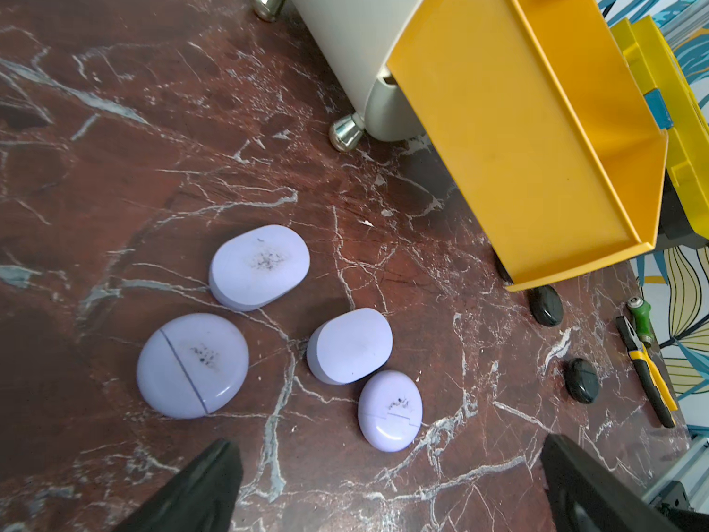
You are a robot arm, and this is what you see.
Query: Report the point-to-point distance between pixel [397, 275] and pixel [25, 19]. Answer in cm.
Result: 27.3 cm
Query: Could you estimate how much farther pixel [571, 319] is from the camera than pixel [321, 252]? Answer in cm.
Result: 16.1 cm
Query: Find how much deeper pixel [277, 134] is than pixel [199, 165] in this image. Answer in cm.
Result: 3.8 cm
